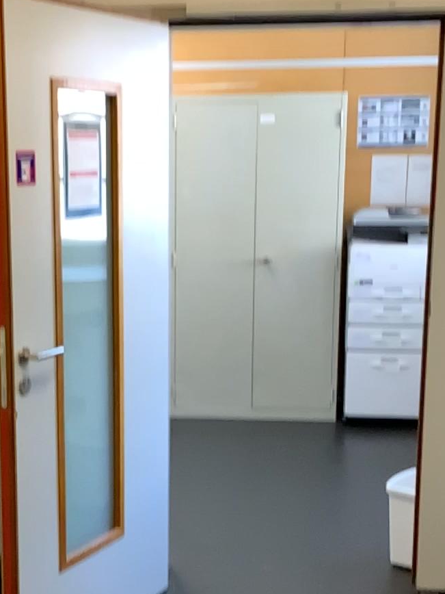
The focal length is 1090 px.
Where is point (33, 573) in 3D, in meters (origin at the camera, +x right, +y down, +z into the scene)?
(-0.56, 0.82, 3.18)

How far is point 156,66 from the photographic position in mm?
3557

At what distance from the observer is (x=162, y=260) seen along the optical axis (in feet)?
12.4

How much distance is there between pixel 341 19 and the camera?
12.2 feet

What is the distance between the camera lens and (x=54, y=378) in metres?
3.24

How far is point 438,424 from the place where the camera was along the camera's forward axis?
12.3 feet

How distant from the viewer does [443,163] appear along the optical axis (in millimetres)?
3852

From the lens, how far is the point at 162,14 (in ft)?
12.1

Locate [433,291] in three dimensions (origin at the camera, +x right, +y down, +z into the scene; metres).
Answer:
(0.75, -0.02, 3.94)

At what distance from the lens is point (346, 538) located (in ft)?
15.0

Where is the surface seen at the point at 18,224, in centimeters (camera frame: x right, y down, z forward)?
(-57, -20, 306)

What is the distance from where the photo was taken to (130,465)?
3739mm
